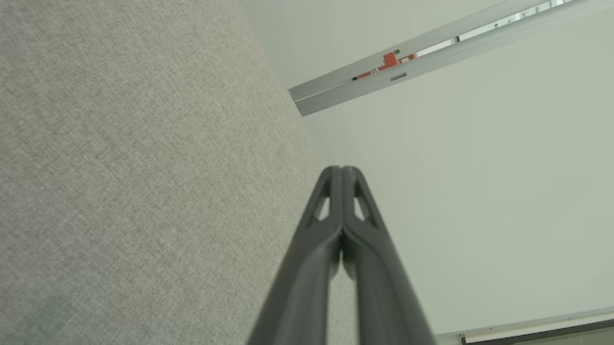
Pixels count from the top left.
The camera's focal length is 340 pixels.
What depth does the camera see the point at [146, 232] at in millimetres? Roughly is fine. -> 193
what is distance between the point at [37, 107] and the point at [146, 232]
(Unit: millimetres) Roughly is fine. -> 80
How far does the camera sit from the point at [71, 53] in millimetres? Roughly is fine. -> 180
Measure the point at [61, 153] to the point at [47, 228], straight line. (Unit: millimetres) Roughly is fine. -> 35
